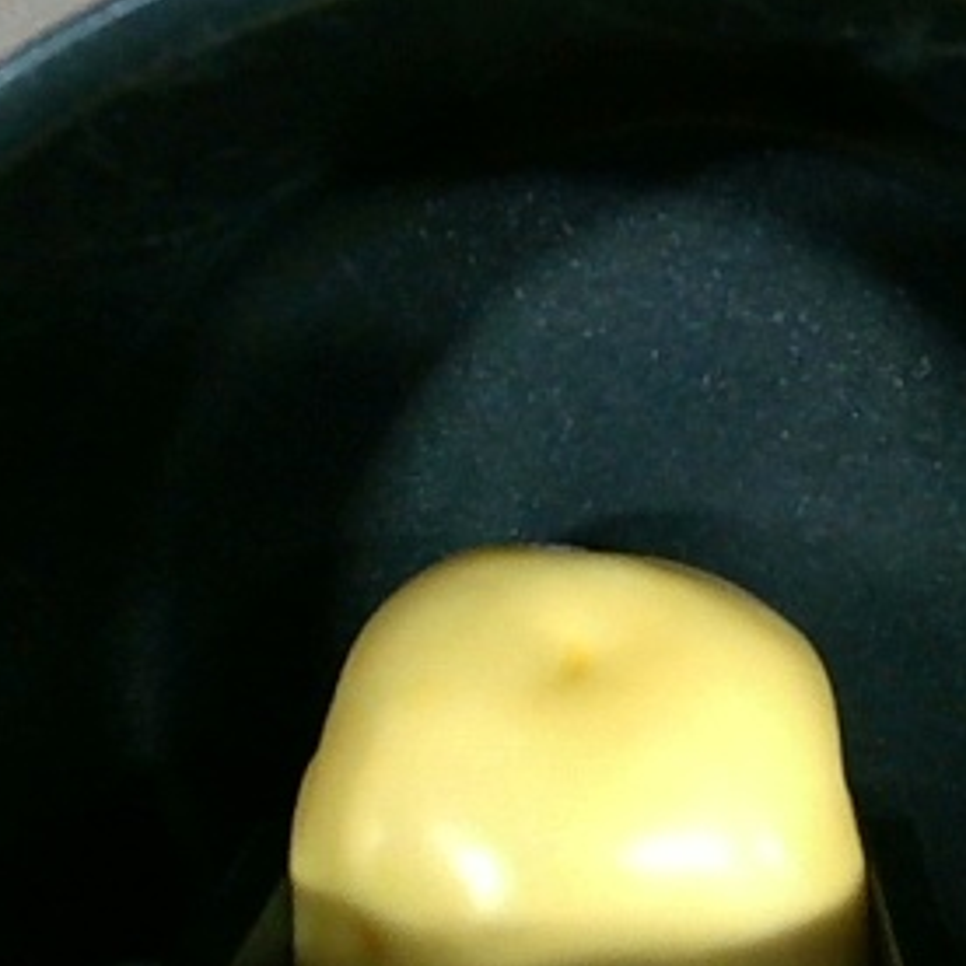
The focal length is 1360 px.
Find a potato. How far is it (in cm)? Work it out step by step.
Pixel: (579, 883)
Edges: (288, 880), (869, 880)
Size in pixels = 869 - 288 = 581 px
Actual size: about 6.1 cm
Distance from the camera = focal length * actual size / size in pixels = 1360 * 6.1 / 581 = 14.3 cm
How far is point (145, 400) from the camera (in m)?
0.165
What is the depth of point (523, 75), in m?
0.141
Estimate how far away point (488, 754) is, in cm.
14.0
